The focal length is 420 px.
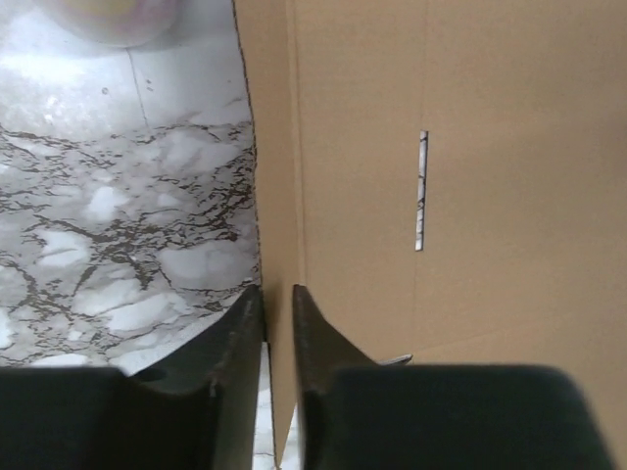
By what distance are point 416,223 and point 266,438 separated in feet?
0.44

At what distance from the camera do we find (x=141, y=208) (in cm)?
16.7

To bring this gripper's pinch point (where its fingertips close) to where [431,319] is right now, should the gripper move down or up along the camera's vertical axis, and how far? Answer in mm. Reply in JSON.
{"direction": "down", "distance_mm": 26}

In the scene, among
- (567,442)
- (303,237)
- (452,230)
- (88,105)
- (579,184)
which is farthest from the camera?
(579,184)

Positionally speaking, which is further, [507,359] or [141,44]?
[507,359]

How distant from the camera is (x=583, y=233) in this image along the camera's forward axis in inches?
10.12

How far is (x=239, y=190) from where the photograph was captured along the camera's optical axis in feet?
0.59

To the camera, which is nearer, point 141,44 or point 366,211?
point 141,44

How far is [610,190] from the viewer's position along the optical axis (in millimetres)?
255

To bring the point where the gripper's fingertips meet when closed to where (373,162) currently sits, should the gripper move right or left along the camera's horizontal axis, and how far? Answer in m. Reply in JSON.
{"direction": "right", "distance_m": 0.040}

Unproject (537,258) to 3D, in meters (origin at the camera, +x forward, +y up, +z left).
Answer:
(0.250, -0.013, -0.130)

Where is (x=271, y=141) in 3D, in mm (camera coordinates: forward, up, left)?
(176, 39, 17)

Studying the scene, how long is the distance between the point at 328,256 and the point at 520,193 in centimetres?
11.3

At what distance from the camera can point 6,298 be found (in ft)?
0.52

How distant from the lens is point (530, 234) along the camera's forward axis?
0.797 ft

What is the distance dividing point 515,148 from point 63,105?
0.21 m

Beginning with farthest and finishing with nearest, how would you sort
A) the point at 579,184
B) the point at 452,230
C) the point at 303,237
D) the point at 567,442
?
the point at 579,184, the point at 452,230, the point at 303,237, the point at 567,442

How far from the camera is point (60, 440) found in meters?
0.03

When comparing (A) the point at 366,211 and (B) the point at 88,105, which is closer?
(B) the point at 88,105

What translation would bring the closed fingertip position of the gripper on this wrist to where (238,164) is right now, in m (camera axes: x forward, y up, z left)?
(0.027, 0.050, 0.018)

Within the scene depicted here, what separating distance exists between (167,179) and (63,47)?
0.06 m

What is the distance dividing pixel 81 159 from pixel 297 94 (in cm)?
8.7

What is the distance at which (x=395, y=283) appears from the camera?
8.61 inches

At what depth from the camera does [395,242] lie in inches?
8.34

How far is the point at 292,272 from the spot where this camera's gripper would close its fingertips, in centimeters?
4.3

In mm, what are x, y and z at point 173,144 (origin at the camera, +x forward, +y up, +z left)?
(165, 35, 55)

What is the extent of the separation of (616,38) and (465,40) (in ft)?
0.30
